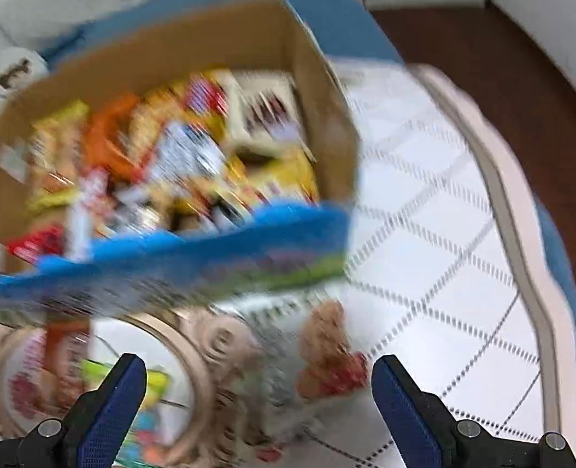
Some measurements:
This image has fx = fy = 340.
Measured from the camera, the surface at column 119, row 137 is 30.4 cm away.
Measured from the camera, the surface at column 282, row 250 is 16.8 cm away.
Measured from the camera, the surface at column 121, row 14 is 114.2 cm away.
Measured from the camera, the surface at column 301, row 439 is 19.9 cm away.
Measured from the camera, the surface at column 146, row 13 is 109.7 cm away.
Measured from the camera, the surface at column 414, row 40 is 139.7 cm away.
